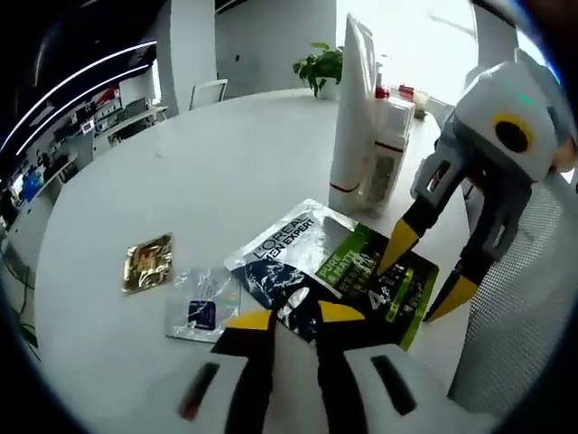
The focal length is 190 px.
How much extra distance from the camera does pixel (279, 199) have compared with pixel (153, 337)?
Just about 4.8in.
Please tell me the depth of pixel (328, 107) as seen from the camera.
Estimated at 26.4in.
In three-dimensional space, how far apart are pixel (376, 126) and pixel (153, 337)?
Close to 9.9in.
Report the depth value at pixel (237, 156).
Somewhere near 12.0in.
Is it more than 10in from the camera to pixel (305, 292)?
no
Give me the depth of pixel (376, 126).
That's 5.4in.
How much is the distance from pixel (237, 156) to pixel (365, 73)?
The distance is about 9.9in.
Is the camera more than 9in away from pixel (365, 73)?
no
